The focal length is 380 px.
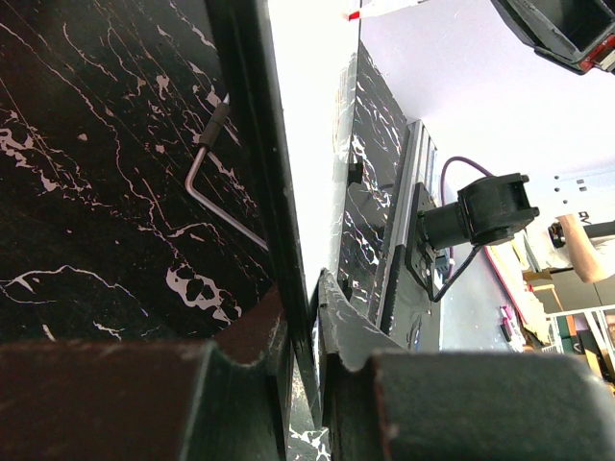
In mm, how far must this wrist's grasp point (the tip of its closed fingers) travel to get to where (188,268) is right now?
124

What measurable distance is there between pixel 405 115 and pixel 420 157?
0.457ft

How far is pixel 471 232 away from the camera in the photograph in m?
0.513

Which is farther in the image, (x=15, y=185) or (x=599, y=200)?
(x=599, y=200)

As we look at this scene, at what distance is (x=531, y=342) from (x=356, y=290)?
0.800 meters

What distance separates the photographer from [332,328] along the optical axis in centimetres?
9.3

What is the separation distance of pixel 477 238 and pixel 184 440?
53.9cm

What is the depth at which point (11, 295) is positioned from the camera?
16.9 cm

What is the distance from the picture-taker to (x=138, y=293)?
215 mm

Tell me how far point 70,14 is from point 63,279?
17.2 centimetres

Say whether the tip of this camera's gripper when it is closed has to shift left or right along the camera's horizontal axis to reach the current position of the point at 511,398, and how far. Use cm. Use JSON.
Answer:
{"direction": "right", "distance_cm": 1.9}

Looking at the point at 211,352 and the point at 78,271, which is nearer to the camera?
the point at 211,352

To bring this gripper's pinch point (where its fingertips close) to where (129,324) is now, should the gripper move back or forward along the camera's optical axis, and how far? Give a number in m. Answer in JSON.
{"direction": "forward", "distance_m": 0.056}

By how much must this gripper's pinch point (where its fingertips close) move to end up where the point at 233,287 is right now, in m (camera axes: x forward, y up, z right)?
(0.119, -0.019, -0.052)

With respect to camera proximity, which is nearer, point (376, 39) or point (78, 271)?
point (78, 271)

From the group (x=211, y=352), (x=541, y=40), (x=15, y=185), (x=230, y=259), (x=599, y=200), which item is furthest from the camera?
(x=599, y=200)

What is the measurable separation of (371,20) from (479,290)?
0.557m

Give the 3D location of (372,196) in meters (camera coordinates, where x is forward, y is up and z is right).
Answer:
(0.495, 0.050, 0.084)

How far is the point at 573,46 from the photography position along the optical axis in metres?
0.208

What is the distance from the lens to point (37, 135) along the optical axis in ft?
0.652

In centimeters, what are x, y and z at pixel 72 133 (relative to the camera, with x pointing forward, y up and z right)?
(21.3, 5.8, -13.6)

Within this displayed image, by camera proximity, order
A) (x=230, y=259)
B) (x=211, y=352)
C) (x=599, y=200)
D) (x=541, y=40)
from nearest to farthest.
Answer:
(x=211, y=352) → (x=541, y=40) → (x=230, y=259) → (x=599, y=200)

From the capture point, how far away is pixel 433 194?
2.297 ft

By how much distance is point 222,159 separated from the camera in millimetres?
300

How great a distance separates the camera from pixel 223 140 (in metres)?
0.308

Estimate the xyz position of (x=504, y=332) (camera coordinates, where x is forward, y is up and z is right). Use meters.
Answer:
(0.799, -0.213, 0.420)

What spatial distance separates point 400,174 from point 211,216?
0.404 m
